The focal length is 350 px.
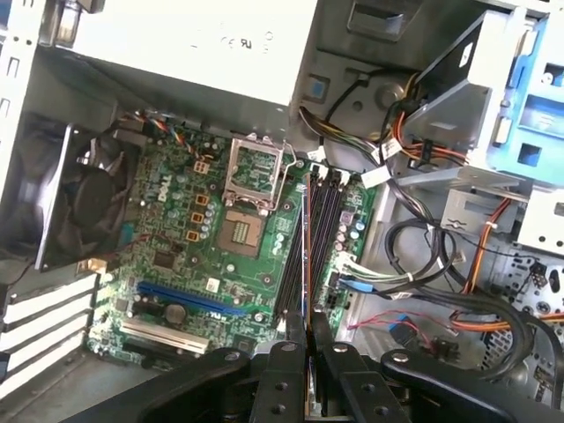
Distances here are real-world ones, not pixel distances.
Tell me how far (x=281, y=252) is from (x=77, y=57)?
0.739 feet

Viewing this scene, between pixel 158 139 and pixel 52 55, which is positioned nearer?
pixel 52 55

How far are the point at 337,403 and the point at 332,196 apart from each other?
0.824ft

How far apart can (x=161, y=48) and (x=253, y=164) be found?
0.15 metres

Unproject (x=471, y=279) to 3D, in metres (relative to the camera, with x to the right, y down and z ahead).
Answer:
(0.162, 0.055, 0.295)

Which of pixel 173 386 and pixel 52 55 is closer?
pixel 173 386

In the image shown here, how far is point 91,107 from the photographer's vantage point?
0.27 metres

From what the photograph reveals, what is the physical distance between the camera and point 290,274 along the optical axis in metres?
0.34

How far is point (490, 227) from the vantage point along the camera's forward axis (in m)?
0.29

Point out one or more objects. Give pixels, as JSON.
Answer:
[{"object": "ram", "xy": [307, 263]}]

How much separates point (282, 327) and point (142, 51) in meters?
0.25

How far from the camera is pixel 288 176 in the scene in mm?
331

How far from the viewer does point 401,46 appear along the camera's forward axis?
28.9 centimetres

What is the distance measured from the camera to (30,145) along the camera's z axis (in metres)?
0.20

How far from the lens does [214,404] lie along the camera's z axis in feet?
0.33

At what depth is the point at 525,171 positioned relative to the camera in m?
0.18

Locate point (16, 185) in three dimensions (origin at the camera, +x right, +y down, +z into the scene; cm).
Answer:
(-15.2, -1.7, 19.6)

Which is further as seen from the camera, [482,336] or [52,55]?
[482,336]
